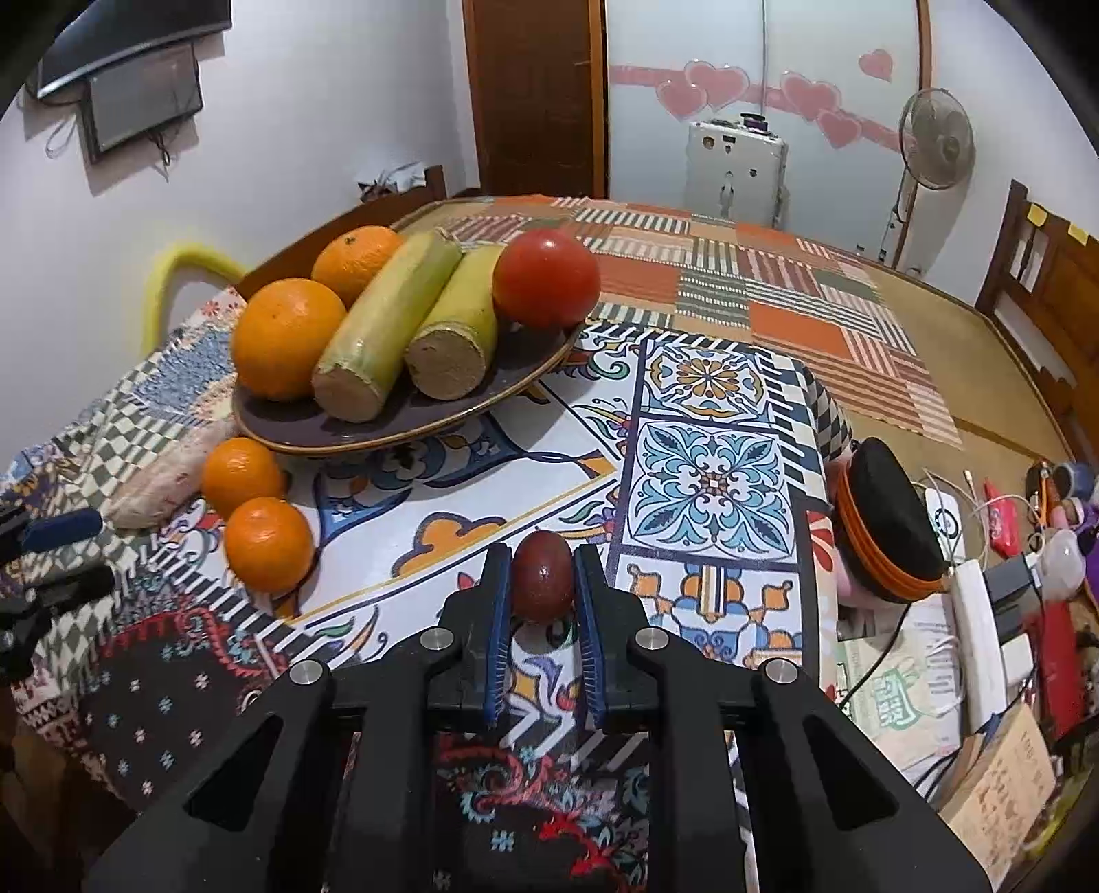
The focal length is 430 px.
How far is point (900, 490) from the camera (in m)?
0.239
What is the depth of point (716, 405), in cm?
18.4
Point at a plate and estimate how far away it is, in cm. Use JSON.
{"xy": [299, 429], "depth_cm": 16.9}
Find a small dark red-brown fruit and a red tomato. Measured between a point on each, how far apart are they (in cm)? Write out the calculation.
Small dark red-brown fruit: at (540, 565), depth ≈ 11.2 cm
Red tomato: at (543, 277), depth ≈ 16.5 cm
Difference in the image plane ≈ 10.3 cm
Depth difference = 16.5 − 11.2 = 5.3 cm
Straight-line distance = √(difference in the image plane² + depth difference²) = √(10.3² + 5.3²) = 11.6 cm
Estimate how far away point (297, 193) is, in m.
1.228
